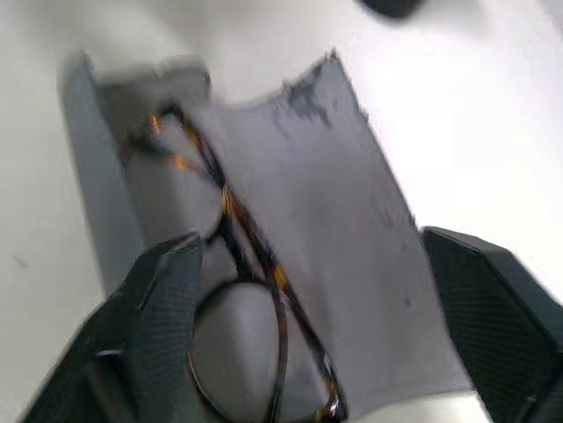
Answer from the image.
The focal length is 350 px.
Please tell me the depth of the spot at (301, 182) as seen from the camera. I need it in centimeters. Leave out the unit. 17
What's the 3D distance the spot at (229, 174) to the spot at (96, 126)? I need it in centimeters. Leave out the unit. 6
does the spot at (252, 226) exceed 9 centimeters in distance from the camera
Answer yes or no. Yes
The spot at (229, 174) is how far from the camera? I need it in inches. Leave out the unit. 6
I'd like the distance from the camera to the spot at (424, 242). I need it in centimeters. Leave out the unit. 10
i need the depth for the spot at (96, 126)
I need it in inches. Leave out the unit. 4
